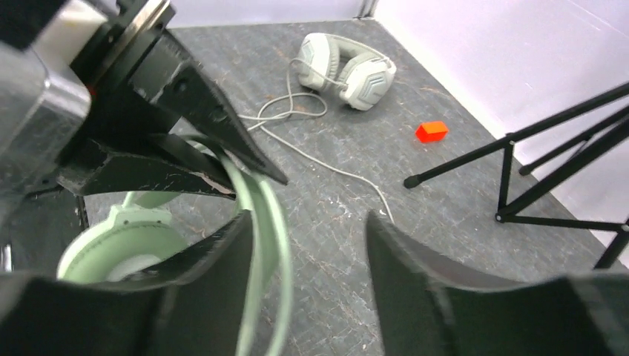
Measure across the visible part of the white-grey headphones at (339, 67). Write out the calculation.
Physical span ≈ 16.6 cm
Endpoints: (299, 50), (388, 88)
Span in pixels = √((388 − 299)² + (88 − 50)²) = 97 px
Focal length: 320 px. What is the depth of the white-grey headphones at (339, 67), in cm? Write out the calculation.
Depth = focal length × physical span ÷ span in pixels = 320 × 16.6 ÷ 97 = 54.8 cm
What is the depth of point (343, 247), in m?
0.416
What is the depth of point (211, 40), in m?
0.617
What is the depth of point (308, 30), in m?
0.729
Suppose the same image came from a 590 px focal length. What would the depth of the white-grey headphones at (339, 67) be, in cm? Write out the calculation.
Depth = focal length × physical span ÷ span in pixels = 590 × 16.6 ÷ 97 = 101.0 cm
